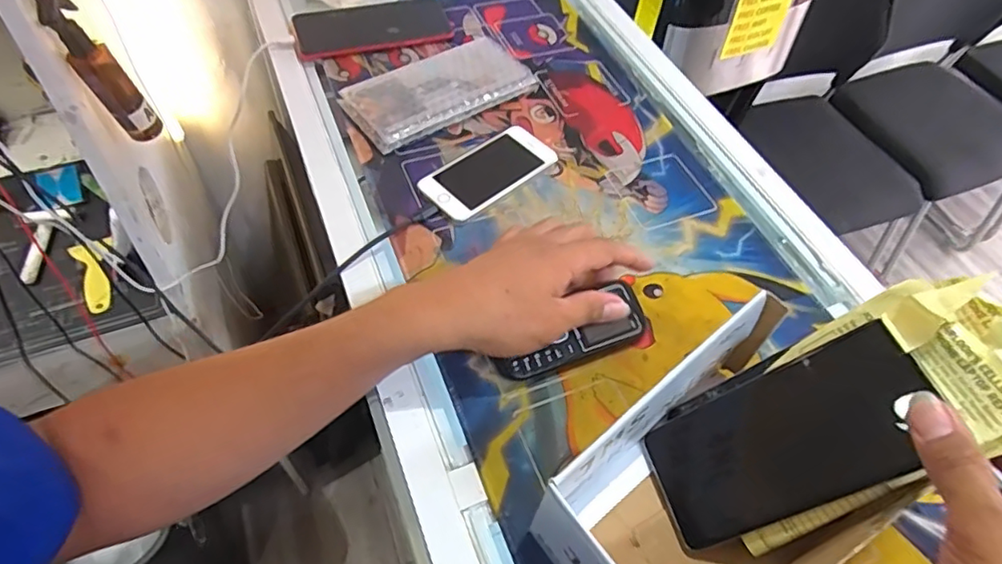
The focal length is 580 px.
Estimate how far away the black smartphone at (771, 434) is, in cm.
32.6
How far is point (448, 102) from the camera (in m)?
0.55
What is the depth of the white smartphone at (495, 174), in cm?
50.5
